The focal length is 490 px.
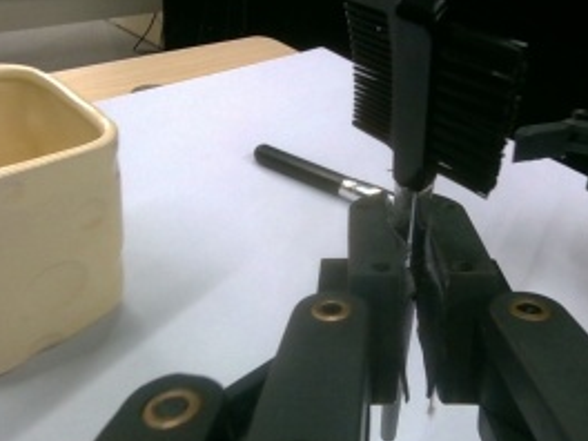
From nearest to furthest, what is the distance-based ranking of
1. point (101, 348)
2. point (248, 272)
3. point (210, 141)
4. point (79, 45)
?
point (101, 348)
point (248, 272)
point (210, 141)
point (79, 45)

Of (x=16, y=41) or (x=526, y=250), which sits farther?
(x=16, y=41)

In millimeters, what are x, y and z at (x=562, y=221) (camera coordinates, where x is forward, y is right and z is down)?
(420, 249, 1)

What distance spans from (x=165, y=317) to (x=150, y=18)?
1.940m

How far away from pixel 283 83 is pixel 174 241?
0.276m

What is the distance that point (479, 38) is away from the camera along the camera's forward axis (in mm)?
70

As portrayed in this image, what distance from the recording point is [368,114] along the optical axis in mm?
100

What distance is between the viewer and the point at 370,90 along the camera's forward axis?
0.312ft

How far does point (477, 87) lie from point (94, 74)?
0.513 metres

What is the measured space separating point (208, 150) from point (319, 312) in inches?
13.84

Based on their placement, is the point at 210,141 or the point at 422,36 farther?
the point at 210,141

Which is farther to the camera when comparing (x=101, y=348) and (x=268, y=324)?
(x=268, y=324)

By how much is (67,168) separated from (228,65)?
43.2 cm

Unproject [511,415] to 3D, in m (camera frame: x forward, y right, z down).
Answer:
(0.065, 0.030, 0.027)

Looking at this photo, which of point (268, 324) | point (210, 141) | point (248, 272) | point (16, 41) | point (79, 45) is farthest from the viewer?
point (79, 45)

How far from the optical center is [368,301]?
0.256 feet

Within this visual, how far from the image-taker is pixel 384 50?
87 millimetres

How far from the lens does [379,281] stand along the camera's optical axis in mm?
77

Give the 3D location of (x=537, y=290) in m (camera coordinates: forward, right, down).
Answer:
(0.342, 0.182, 0.053)

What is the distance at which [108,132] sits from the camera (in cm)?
20.7

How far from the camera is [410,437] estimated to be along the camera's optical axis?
0.241 meters

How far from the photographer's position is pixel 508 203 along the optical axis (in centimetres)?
42.7

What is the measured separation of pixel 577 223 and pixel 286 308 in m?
0.301
